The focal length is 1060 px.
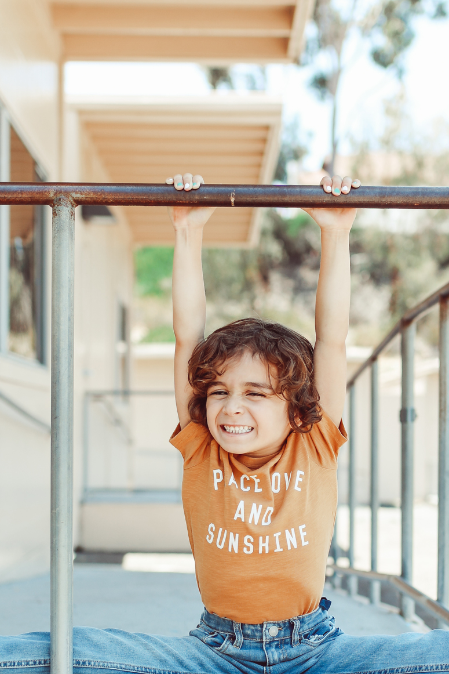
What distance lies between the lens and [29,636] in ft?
6.31

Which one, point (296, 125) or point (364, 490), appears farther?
point (296, 125)

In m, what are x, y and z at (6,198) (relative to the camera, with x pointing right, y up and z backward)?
(-0.39, 0.25, -1.95)

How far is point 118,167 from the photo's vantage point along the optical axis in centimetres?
1019

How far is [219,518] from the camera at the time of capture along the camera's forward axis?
202 centimetres

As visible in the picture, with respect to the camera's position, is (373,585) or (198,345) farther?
(373,585)

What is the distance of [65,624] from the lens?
6.05ft

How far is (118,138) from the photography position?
30.3ft

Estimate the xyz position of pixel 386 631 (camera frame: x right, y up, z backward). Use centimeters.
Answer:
(50, -91, -317)

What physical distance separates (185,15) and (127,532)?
3.71 metres

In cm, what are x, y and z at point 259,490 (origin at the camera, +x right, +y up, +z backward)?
(7, -30, -202)

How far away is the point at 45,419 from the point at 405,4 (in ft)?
80.4

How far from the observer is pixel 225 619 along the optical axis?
2014 mm

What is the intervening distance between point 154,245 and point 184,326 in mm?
10926

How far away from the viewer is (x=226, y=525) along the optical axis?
2003mm

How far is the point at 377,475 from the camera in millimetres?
4178

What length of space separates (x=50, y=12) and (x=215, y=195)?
17.8 feet

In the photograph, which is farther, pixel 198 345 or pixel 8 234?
pixel 8 234

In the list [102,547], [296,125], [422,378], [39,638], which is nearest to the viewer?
[39,638]

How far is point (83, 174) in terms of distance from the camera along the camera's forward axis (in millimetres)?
8827

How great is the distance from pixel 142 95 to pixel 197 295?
21.1 ft

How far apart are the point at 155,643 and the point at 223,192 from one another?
0.85 meters

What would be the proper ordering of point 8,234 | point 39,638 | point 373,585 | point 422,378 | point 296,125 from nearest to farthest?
point 39,638 → point 373,585 → point 8,234 → point 422,378 → point 296,125
